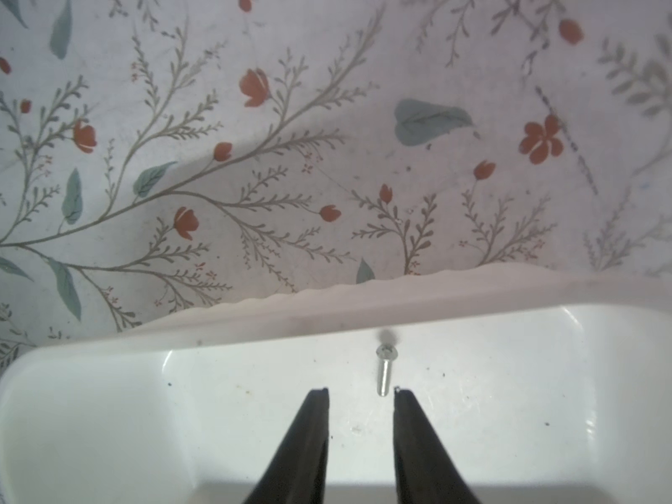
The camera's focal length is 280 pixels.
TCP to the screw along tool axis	1.5 inches
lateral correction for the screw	right
